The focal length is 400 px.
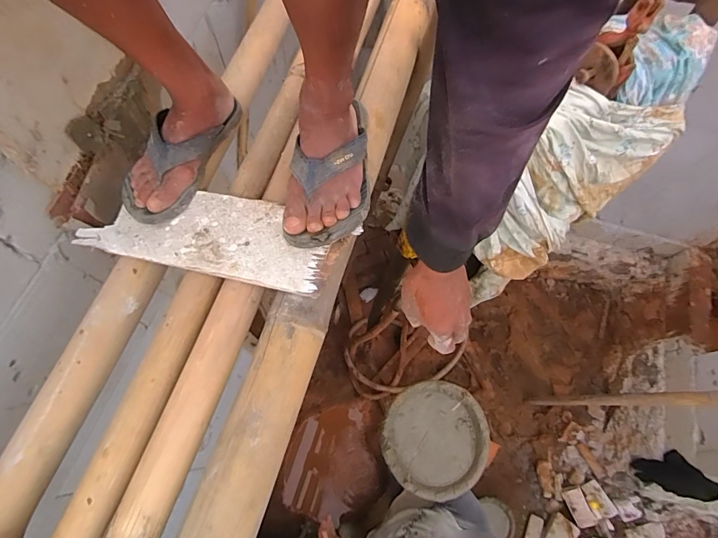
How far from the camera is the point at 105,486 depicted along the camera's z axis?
1.436 ft

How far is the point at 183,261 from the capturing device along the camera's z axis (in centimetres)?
53.1

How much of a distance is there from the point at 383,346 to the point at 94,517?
7.976 ft

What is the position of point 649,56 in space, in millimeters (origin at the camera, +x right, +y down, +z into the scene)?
(576, -422, 798)

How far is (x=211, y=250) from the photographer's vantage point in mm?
532

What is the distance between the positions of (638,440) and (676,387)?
0.38 meters

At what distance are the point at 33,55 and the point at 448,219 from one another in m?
0.60

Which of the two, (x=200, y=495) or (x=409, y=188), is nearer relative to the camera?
(x=200, y=495)

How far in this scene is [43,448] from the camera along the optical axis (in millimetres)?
472

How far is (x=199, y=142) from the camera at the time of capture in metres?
0.57

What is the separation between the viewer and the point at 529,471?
2465 mm

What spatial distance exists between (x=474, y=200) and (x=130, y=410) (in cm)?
44.7

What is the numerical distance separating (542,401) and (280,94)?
2.60 meters

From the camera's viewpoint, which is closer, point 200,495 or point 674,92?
point 200,495

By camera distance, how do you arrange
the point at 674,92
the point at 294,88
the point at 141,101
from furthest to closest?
the point at 674,92
the point at 141,101
the point at 294,88

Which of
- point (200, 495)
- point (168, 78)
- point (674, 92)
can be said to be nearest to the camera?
point (200, 495)

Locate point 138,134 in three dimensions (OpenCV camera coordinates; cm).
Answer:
(-42.1, -25.8, 77.2)

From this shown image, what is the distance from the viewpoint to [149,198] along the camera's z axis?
55.3cm

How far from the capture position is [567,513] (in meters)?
2.32

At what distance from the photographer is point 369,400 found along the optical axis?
107.34 inches

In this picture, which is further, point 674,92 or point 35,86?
point 674,92

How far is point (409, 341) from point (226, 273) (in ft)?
7.41

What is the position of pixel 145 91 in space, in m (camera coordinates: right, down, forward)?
(-0.393, -0.327, 0.743)
